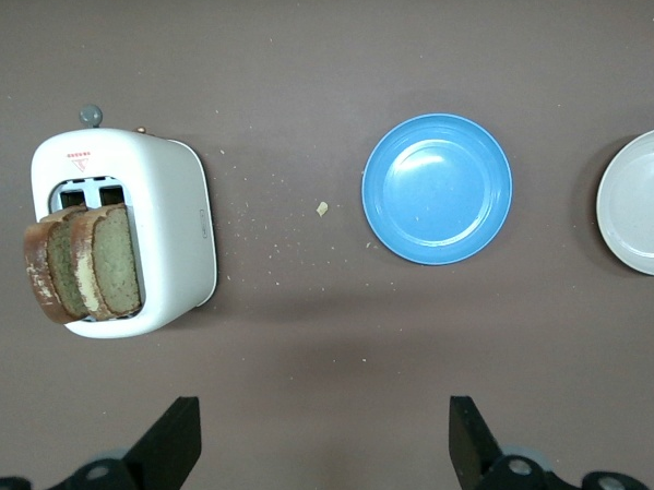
Which way, right or left, is the wrong direction to pan the camera to centre the toaster?
right
Rotate the picture 90 degrees clockwise: which edge, bottom or top, is the toaster now closer to?
top
